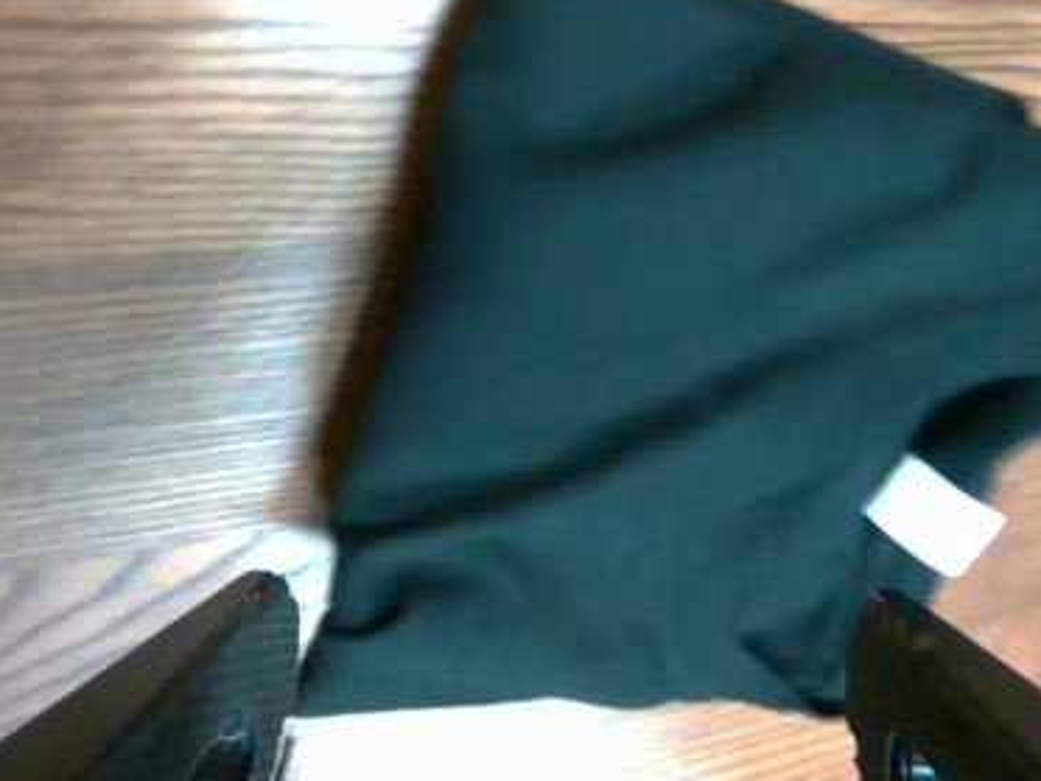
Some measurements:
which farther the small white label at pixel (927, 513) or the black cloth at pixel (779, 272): small white label
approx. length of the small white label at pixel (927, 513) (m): 0.04
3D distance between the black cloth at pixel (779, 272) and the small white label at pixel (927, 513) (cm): 10
